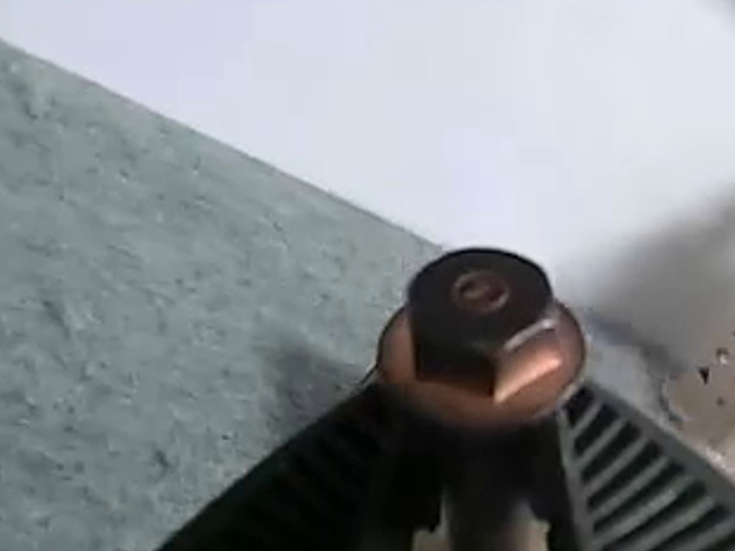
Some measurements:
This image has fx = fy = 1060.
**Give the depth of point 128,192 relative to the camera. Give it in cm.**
Estimated at 40.9 cm.

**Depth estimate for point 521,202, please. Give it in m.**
Point 521,202 sits about 0.632 m away.

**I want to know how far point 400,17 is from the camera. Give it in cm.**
Looks like 52.3 cm.

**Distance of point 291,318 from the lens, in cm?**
41.7 cm or so.

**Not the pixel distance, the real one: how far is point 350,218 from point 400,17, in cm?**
They're about 10.3 cm apart.

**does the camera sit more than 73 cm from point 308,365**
No

